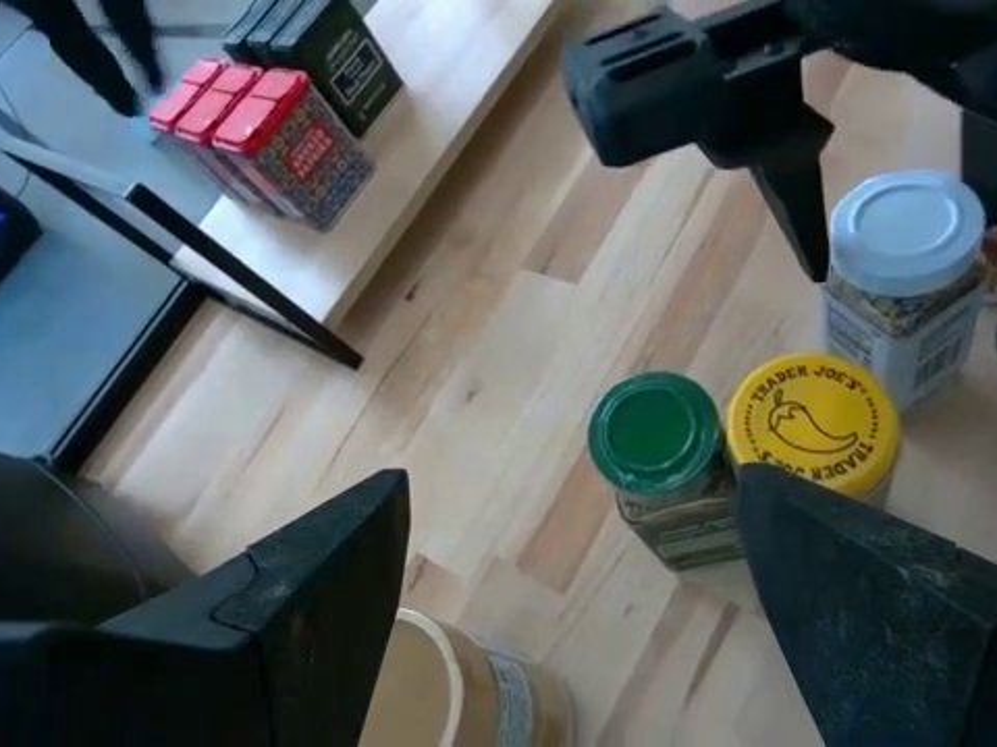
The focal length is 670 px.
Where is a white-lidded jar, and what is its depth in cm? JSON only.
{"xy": [902, 291], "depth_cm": 22.0}
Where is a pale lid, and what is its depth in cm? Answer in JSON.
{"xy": [906, 218], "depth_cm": 22.1}
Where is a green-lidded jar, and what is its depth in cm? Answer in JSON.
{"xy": [657, 443], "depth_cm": 22.2}
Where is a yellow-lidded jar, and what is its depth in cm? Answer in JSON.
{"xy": [815, 418], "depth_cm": 20.2}
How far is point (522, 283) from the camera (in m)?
0.43
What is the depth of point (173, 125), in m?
0.46
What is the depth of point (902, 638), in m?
0.07
